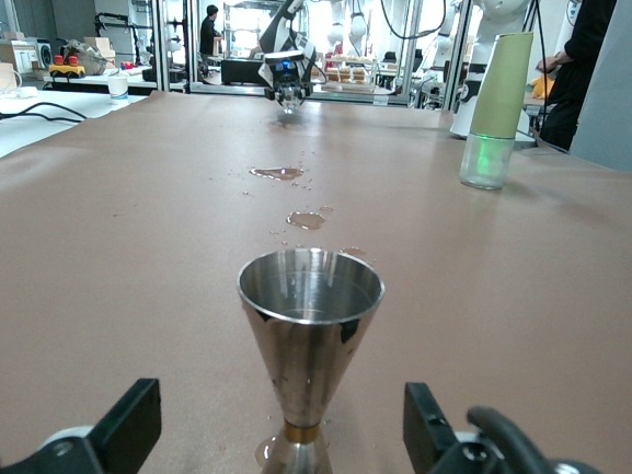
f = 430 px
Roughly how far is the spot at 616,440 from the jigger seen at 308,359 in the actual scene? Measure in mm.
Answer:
Approx. 218 millimeters
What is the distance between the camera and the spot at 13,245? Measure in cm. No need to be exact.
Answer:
Approx. 40 centimeters
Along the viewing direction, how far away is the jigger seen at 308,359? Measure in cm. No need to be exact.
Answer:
Approx. 13 centimeters
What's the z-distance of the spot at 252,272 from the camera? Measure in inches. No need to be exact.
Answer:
Approx. 6 inches
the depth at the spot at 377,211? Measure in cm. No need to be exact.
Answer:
Approx. 56 centimeters
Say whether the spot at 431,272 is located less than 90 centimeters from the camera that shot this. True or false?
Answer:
True
